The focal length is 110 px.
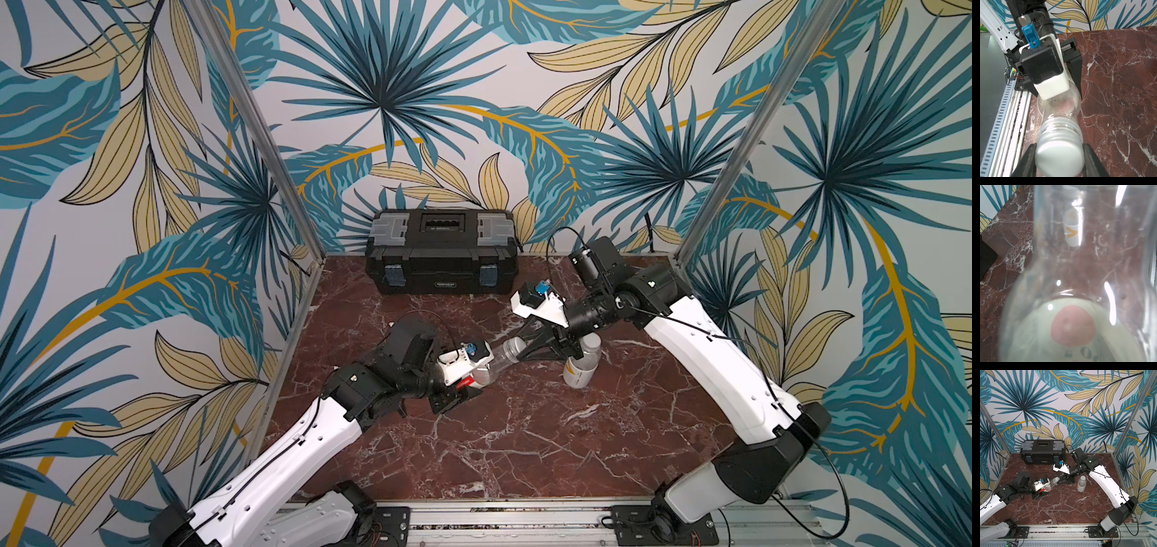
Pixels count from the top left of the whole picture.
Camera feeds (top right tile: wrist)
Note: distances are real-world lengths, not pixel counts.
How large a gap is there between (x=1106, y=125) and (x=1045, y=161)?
35.8cm

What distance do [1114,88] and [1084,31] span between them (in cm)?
41.2

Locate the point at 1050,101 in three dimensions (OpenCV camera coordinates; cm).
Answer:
(-2.0, 1.2, 11.6)

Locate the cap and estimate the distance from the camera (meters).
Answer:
[1059, 159], 0.082 meters

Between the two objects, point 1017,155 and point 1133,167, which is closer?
point 1133,167

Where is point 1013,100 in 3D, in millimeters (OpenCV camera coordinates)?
(-236, 47, 464)

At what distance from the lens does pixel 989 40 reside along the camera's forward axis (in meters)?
0.647

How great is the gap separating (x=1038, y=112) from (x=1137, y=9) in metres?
0.678

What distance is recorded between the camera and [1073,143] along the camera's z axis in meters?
0.082

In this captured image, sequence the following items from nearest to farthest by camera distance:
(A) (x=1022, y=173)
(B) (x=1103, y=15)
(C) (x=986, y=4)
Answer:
1. (A) (x=1022, y=173)
2. (C) (x=986, y=4)
3. (B) (x=1103, y=15)

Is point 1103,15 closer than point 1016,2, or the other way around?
point 1016,2

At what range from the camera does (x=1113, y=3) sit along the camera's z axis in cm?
56.3

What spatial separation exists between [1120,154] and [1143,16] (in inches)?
25.64

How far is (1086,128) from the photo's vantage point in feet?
1.317

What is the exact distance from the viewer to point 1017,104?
0.456 metres

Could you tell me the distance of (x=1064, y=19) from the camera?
0.632 metres

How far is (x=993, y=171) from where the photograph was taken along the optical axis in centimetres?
35.6

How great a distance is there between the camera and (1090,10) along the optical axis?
23.37 inches
